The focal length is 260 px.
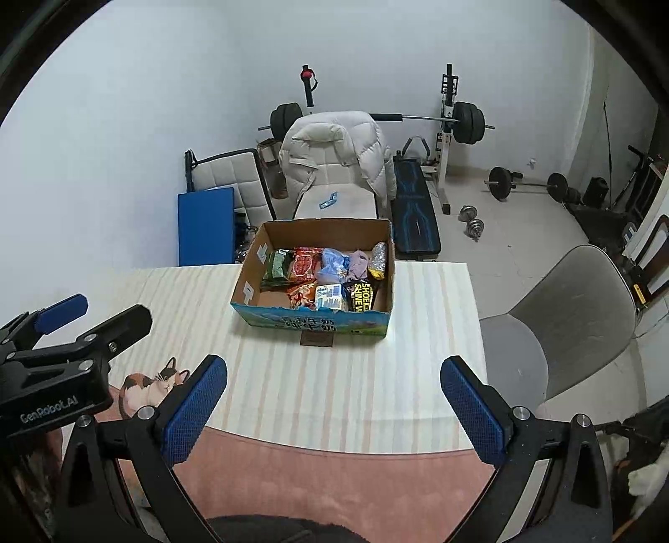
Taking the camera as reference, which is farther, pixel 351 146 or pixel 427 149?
pixel 427 149

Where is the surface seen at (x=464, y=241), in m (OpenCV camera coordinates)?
(0.890, -0.287, 1.568)

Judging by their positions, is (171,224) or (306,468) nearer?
(306,468)

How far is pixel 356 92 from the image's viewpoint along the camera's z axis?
5.071 ft

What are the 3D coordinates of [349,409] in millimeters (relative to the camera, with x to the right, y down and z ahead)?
(32, 245, 463)

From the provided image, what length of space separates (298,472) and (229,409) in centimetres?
20.1

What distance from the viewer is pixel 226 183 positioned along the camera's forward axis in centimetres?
110.6

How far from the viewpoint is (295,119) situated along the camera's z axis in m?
1.474

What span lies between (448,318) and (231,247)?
0.930 meters

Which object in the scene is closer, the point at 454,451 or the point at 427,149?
the point at 454,451

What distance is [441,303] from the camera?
570 mm

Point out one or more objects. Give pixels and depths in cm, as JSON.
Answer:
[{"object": "black shoe-wipe packet", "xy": [362, 295], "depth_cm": 56.1}, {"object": "bench", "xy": [415, 221], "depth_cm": 154.1}, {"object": "pink mat", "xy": [334, 472], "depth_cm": 39.2}]

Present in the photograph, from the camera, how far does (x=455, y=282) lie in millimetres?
595

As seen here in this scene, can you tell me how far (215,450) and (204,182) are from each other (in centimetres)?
115.4

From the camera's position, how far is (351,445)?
0.421 meters

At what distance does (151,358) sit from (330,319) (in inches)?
20.77

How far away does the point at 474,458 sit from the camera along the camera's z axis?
36.1cm

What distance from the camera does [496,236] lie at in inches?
61.84
